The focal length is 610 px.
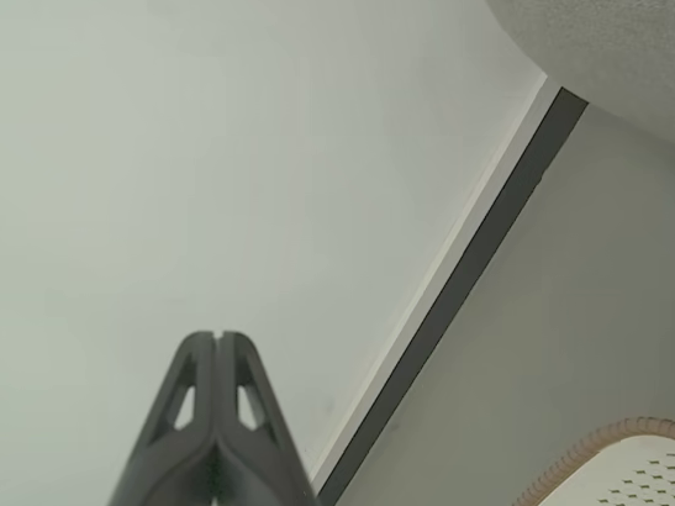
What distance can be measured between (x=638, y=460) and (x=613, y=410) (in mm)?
168

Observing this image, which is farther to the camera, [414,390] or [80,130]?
[414,390]

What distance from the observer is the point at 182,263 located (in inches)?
28.73

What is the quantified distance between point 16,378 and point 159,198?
32.6cm

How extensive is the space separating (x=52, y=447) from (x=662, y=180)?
0.817 meters

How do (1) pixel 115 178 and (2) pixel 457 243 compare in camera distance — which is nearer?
(1) pixel 115 178

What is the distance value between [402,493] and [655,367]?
40.5cm

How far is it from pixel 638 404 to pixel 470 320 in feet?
0.890

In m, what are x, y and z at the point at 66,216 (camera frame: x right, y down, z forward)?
(-0.312, -0.045, 0.664)

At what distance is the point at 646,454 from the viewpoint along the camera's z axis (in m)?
0.446

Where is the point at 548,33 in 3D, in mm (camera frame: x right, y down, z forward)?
(114, -121, 373)

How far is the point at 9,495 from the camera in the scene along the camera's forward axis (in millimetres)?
832

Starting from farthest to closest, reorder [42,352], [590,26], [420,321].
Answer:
1. [420,321]
2. [42,352]
3. [590,26]

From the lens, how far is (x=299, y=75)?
0.666 m

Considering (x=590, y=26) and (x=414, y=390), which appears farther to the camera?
(x=414, y=390)

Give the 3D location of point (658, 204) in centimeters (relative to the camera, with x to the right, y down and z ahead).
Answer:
(30.2, -4.5, 64.5)

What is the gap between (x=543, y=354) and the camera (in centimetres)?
71.2

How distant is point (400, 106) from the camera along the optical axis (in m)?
0.713

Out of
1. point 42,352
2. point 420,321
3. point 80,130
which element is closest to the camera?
point 80,130

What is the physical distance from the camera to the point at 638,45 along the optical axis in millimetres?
302

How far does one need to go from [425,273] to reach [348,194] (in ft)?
0.532

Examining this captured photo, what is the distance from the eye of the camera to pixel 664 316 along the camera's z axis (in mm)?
601

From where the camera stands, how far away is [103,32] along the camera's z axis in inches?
23.29
